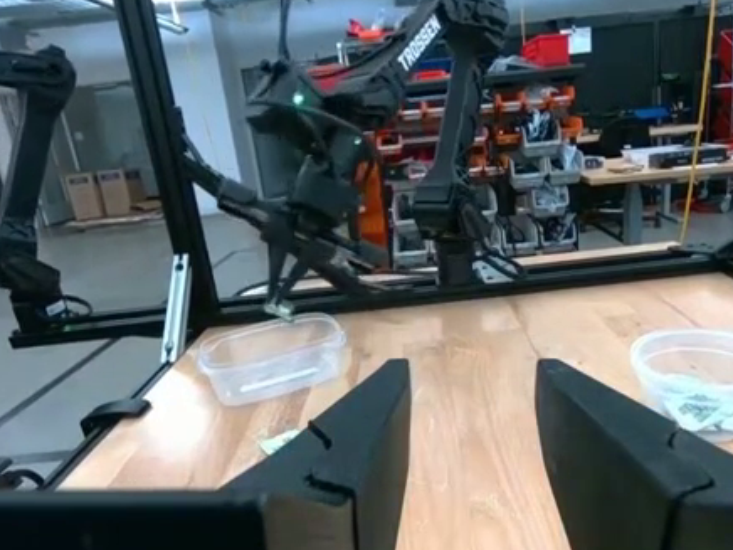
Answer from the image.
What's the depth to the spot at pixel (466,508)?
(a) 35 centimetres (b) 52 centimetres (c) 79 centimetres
(a) 35 centimetres
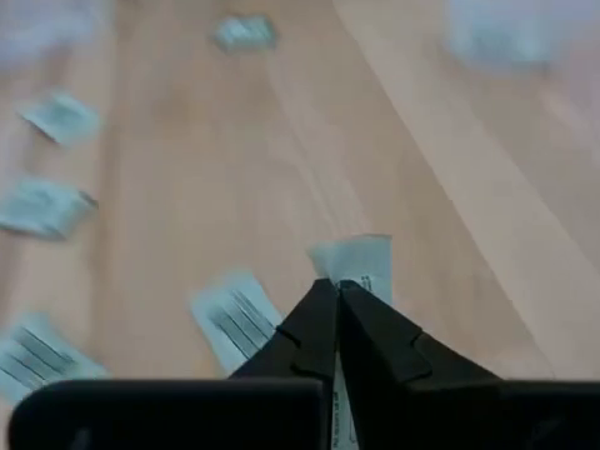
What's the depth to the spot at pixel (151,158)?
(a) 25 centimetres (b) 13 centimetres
(a) 25 centimetres
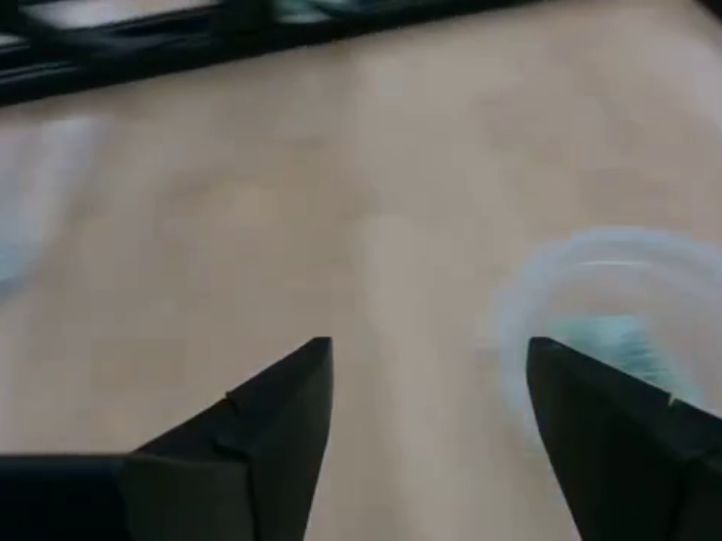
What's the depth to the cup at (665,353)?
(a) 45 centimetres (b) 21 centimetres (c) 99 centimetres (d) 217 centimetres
(b) 21 centimetres
